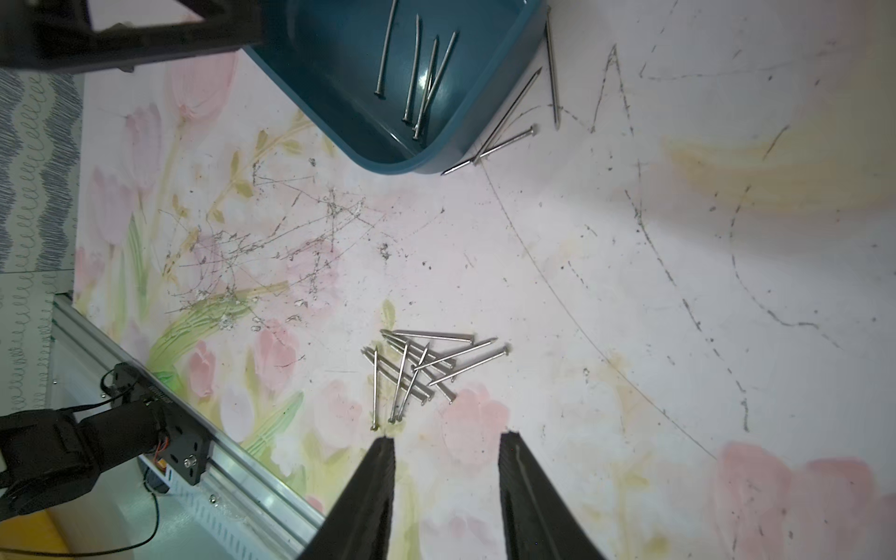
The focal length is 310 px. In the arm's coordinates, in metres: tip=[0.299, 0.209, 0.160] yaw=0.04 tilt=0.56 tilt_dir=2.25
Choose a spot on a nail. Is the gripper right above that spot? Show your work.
Nail: at (505, 351)
Going straight down, the gripper lands at: (514, 341)
Offset right in the picture ≈ -0.006 m
Offset up in the picture ≈ -0.008 m
Picture right, in the arm's axes = (cos(yaw), sin(yaw)) = (cos(0.04), sin(0.04)) = (0.999, 0.040)
Picture up, in the arm's axes = (-sin(yaw), cos(yaw)) = (-0.040, 0.999)
Move = offset right × picture right + offset up × picture up = -0.006 × (0.999, 0.040) + (-0.008) × (-0.040, 0.999) = (-0.006, -0.008) m
New position = tip + move = (0.299, 0.209) + (-0.006, -0.008) = (0.293, 0.201) m
Length of the move = √((-0.006)² + (-0.008)²) = 0.010 m
Lined up (within 0.02 m)? 0.010 < 0.02, so yes
